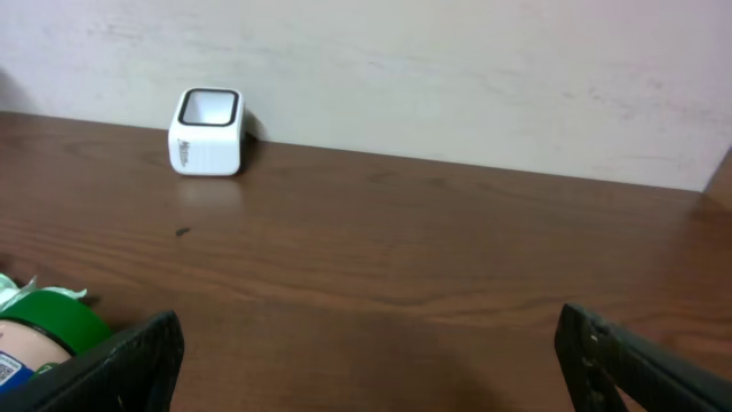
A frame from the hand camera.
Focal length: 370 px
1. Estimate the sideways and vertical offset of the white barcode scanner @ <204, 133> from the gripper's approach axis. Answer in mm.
Aligning the claw with the white barcode scanner @ <204, 133> in the tool frame takes 203 millimeters left and 41 millimeters down.
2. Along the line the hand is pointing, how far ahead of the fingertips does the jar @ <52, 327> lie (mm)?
I'd say 87 millimeters.
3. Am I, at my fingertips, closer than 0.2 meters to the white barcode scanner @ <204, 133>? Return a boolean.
False
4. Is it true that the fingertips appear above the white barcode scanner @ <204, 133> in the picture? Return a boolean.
False.
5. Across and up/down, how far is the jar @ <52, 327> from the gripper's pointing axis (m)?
Aligning the claw with the jar @ <52, 327> in the gripper's frame takes 0.176 meters left and 0.079 meters down.
